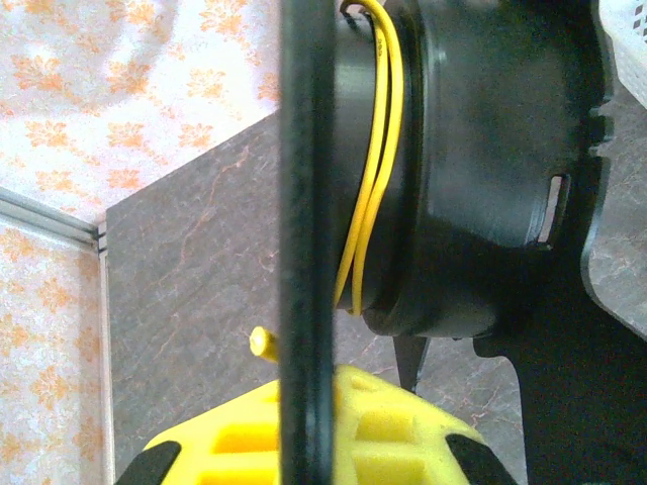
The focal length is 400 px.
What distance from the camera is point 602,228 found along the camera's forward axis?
0.370 metres

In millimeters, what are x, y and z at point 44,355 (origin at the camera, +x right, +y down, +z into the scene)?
(-392, 160, 564)

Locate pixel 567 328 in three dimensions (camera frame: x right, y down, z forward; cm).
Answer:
(5.9, 2.0, 9.4)

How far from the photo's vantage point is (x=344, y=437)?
5.8 centimetres

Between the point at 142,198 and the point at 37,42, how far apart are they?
0.879 feet

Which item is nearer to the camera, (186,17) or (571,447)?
(571,447)

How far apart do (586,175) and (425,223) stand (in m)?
0.039

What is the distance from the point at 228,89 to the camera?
54.0 centimetres

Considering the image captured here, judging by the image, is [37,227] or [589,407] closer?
[589,407]

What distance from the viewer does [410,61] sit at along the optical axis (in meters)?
0.093

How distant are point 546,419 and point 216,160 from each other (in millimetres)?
580

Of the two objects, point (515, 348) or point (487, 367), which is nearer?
point (515, 348)

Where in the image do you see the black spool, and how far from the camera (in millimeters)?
(484, 152), 91 millimeters

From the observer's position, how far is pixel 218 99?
549 mm

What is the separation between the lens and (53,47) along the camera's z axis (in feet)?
1.421

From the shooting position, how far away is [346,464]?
0.053 m

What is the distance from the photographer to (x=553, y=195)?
9.7cm

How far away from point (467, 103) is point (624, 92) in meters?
0.435
